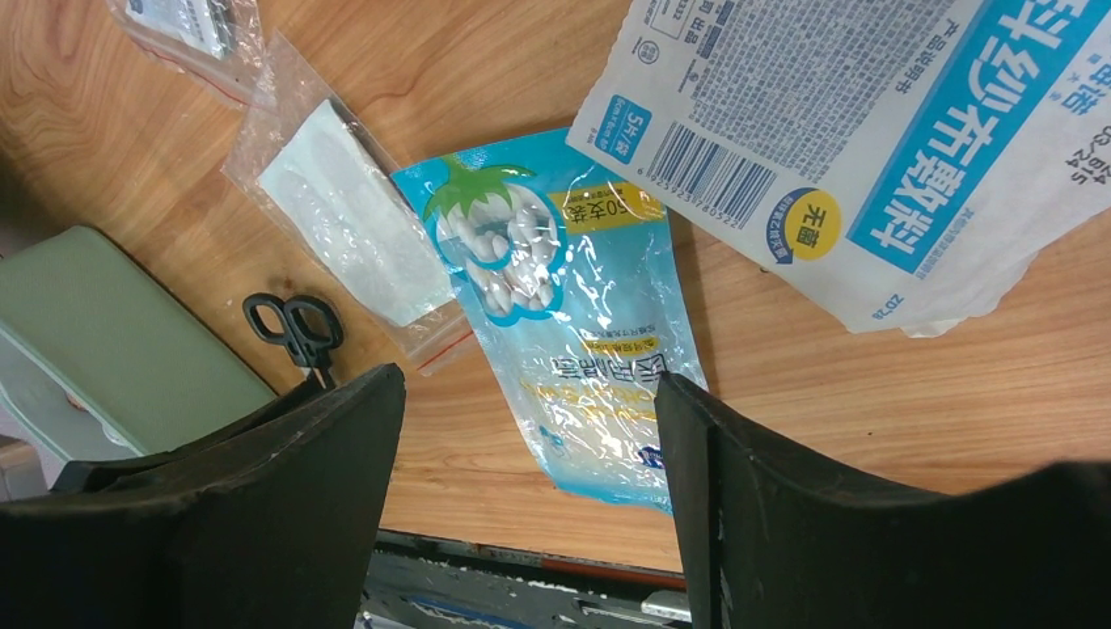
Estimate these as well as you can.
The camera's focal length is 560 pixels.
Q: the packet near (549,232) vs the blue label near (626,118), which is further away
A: The packet.
